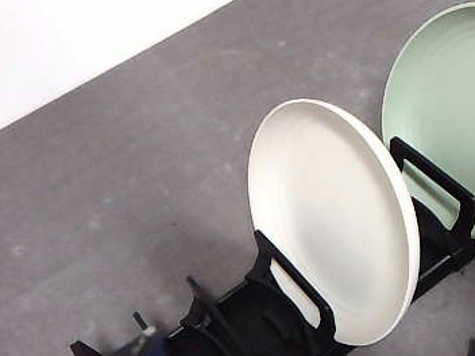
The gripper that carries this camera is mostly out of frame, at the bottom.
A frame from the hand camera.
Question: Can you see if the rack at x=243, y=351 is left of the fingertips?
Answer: Yes

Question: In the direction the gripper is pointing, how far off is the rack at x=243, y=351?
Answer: ~13.3 inches

